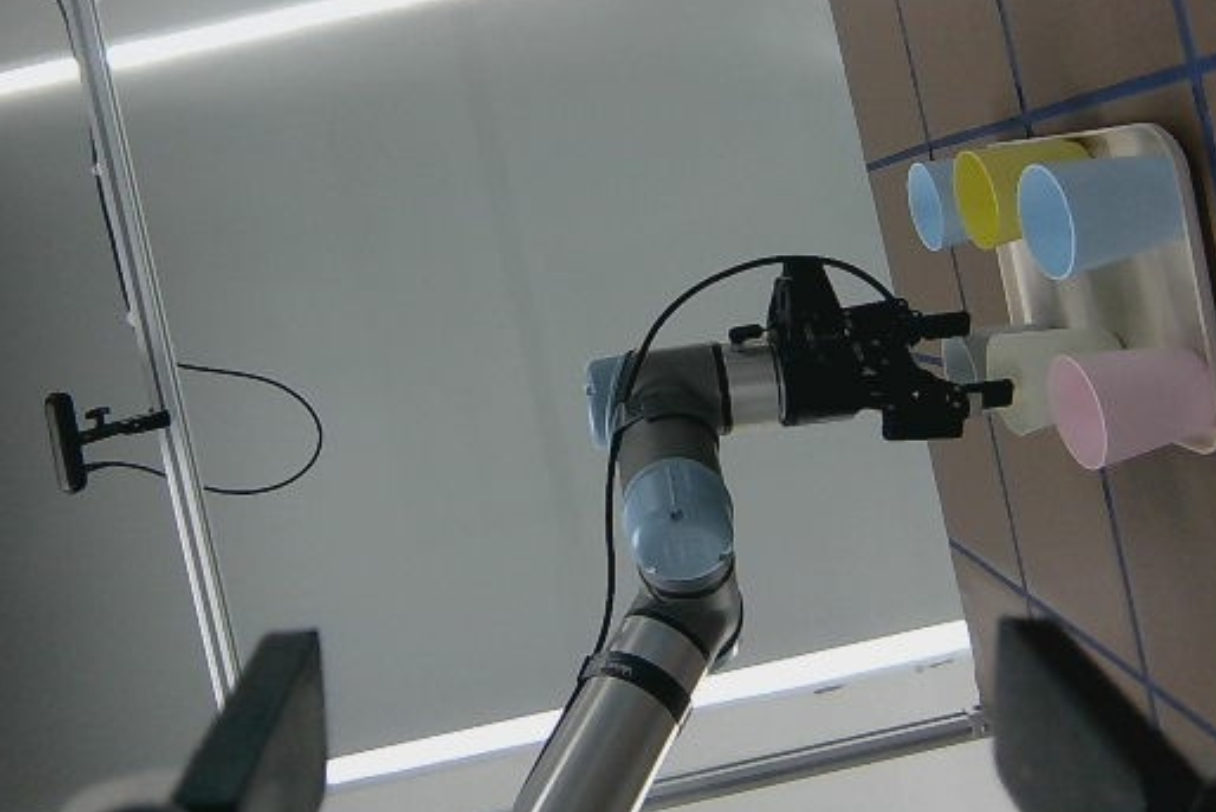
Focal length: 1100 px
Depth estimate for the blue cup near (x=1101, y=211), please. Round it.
68 centimeters
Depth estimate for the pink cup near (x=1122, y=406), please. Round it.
69 centimeters
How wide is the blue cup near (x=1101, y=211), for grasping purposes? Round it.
7 centimeters
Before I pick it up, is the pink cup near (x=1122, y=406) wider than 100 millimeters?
no
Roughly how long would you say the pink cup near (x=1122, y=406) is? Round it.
10 centimeters
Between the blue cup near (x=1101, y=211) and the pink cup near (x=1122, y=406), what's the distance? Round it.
12 centimeters
